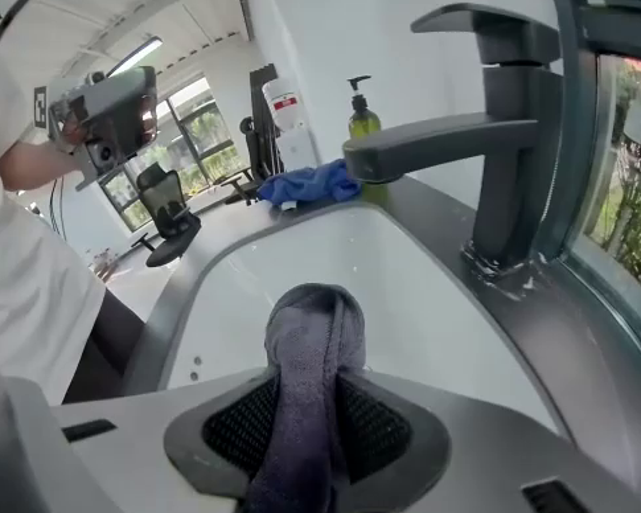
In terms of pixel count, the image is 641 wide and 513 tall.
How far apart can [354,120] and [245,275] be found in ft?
1.073

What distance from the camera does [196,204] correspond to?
371.6 cm

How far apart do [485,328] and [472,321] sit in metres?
0.011

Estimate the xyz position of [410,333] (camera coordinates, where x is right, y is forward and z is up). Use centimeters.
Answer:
(6.9, 13.9, -5.8)

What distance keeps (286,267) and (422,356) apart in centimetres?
18.9

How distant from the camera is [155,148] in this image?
3244 millimetres

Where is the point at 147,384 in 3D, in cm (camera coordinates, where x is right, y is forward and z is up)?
(-18.5, 14.4, -13.5)

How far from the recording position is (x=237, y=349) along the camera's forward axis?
0.177 metres

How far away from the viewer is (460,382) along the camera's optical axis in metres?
0.099

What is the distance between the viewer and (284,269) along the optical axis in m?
0.259

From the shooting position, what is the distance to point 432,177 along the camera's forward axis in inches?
15.96

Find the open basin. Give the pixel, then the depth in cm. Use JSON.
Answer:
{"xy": [317, 254], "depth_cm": 26.1}

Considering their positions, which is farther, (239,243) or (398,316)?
(239,243)

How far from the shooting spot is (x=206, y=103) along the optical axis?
9.795ft

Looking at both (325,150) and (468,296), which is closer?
(468,296)

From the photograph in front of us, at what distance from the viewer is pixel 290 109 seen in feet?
4.750

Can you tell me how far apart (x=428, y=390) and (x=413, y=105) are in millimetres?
510

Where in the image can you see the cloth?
[304, 434]

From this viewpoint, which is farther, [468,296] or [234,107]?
[234,107]
